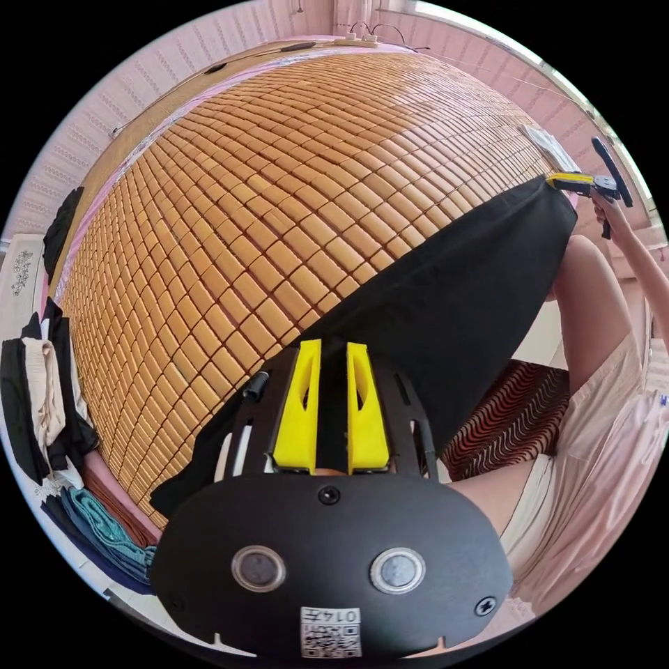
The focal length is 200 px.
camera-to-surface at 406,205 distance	196 mm
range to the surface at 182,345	200 mm
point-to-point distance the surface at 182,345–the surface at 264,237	164 mm
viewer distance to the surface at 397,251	198 mm
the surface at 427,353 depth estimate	191 mm
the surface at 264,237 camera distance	199 mm
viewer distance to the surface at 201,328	200 mm
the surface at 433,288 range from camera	187 mm
